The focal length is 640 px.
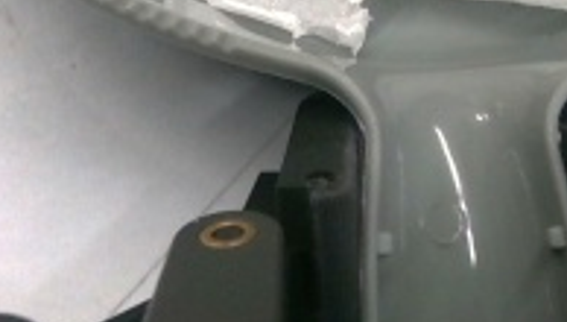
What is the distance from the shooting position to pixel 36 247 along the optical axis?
0.113 m

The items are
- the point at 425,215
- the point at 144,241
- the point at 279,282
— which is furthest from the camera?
the point at 144,241

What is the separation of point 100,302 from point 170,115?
0.034 meters

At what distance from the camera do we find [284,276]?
72 mm

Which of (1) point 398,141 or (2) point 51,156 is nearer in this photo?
(1) point 398,141

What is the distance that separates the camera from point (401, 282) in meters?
0.086

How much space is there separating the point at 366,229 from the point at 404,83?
0.028m

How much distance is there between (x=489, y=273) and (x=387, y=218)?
0.055 ft

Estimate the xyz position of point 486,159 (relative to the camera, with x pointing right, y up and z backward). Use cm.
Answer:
(3.0, 0.0, -9.2)

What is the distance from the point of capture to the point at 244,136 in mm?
119

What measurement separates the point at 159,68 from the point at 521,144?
0.218 ft

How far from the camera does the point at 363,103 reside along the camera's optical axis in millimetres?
95

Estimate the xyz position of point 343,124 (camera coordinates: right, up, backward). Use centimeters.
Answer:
(0.9, 0.5, -9.7)

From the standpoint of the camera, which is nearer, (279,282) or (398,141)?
(279,282)

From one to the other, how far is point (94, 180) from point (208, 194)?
0.062ft

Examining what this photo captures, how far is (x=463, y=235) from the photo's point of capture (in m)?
0.087

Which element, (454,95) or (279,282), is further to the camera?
(454,95)

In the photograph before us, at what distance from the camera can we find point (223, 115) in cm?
12.0

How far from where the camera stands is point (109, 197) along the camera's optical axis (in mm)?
115

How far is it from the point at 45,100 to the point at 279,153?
0.134 ft

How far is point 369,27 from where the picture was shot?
118 mm

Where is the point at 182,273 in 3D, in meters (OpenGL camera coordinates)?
(-0.011, -0.012, -0.072)

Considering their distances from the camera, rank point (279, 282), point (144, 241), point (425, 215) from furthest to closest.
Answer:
point (144, 241) > point (425, 215) > point (279, 282)
